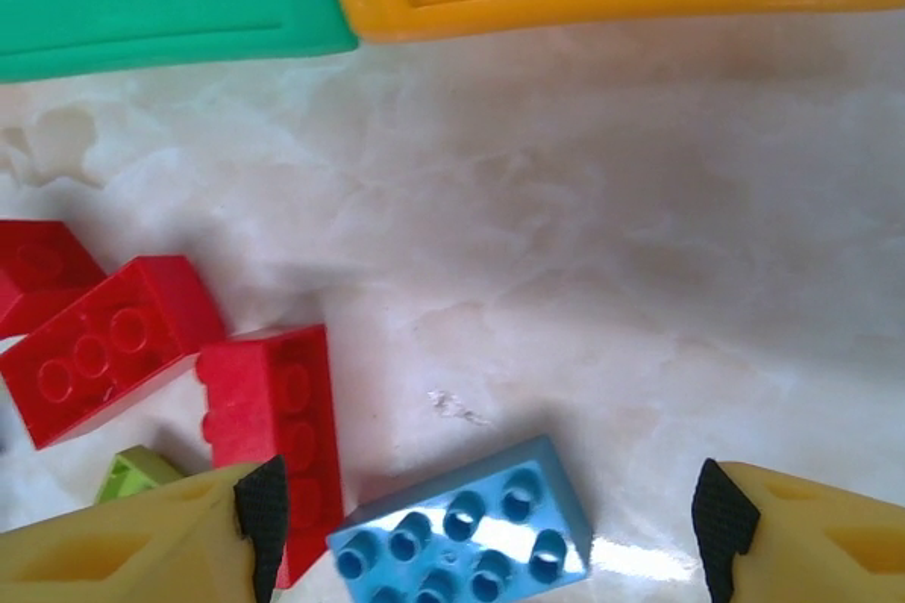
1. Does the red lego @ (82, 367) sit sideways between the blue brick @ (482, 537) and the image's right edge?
no
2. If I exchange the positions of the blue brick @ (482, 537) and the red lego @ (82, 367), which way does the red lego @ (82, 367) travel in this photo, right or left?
right
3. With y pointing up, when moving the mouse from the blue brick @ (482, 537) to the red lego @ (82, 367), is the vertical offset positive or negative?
positive
